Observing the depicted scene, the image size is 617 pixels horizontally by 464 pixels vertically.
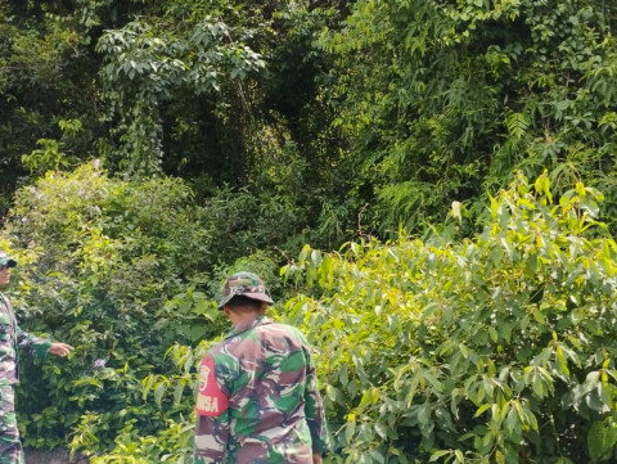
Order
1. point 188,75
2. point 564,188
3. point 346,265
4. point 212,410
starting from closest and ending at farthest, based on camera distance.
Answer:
point 212,410
point 346,265
point 564,188
point 188,75

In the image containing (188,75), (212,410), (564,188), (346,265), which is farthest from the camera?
(188,75)

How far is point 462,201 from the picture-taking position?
23.6 feet

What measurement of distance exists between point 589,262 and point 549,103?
3.80 m

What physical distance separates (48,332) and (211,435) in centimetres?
317

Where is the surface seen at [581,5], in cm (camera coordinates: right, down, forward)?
(271, -224, 692)

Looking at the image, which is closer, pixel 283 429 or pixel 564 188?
pixel 283 429

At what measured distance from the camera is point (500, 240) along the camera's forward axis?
3.42 m

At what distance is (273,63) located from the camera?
10.2 metres

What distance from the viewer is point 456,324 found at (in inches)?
145

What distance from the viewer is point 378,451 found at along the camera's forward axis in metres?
3.52

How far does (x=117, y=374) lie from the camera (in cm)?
565

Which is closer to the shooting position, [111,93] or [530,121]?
[530,121]

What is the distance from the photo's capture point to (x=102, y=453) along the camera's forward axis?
5.30 metres

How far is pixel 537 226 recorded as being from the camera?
3414 mm

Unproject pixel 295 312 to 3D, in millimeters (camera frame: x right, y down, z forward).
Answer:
(-87, 545, 4774)

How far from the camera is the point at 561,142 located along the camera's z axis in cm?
649

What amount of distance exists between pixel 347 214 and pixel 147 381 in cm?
483

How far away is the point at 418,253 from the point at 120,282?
2.98 metres

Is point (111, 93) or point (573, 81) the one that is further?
point (111, 93)

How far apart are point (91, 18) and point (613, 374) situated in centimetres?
910

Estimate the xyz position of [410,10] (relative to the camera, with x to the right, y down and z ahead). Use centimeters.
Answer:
(108, -233, 745)

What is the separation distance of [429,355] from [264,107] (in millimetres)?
7440
